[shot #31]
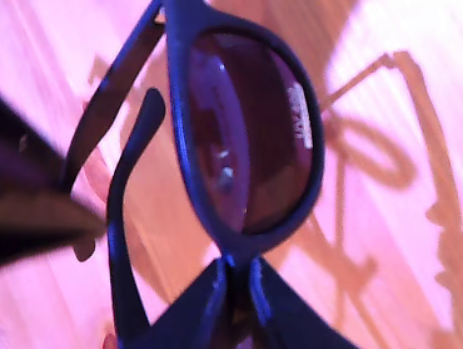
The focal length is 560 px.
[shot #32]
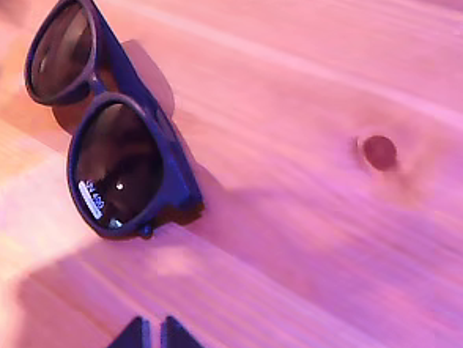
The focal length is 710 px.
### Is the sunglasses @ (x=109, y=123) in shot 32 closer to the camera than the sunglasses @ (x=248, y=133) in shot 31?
no

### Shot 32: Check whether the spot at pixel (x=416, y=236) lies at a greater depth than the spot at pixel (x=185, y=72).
no

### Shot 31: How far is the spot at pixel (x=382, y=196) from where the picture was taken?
23.2 cm

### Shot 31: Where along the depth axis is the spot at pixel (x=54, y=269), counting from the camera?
38.5 cm

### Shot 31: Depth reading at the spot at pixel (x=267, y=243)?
13.4 cm

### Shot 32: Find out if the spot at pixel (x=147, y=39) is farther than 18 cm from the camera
yes

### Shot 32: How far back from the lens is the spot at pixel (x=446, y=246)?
24.9 cm

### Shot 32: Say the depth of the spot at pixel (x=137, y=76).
32.2 cm

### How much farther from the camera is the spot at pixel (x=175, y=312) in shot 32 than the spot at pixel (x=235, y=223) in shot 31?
12.6 cm

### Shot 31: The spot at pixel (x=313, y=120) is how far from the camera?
15.0 cm

